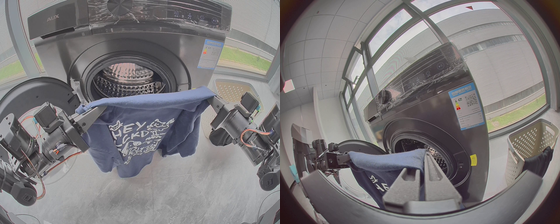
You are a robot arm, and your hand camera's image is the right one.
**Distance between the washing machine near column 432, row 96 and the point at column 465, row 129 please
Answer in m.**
0.127 m.

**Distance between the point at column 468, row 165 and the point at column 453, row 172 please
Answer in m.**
0.075 m.

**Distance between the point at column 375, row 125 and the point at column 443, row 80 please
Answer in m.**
0.407 m.

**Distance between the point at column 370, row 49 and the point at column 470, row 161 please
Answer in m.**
2.487 m.

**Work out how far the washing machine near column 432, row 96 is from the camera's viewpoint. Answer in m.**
0.199 m.

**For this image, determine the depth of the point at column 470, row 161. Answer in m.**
0.190 m.

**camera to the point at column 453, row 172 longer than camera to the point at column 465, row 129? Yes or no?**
Yes.

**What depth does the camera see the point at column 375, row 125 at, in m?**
0.387 m.

